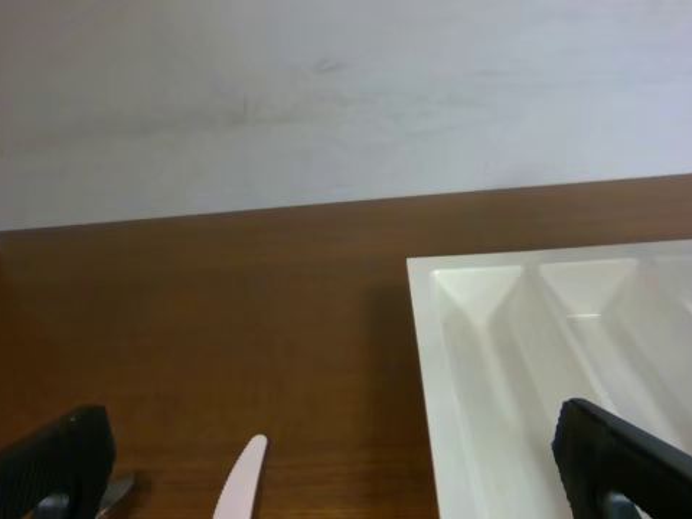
Could you estimate how far the surface at column 624, row 91 is from the camera? In m, please. Just the number.
Answer:
0.550
Guess how far the surface at column 668, row 123 is from the lens. In m, please. Just the number.
Answer:
0.565
Any idea how far the surface at column 413, row 443 is from the surface at column 632, row 485? In m, please. Just the number.
Answer:
0.228
Distance of the surface at column 413, row 443 from the lens? In m, please. Just the number.
Answer:
0.287
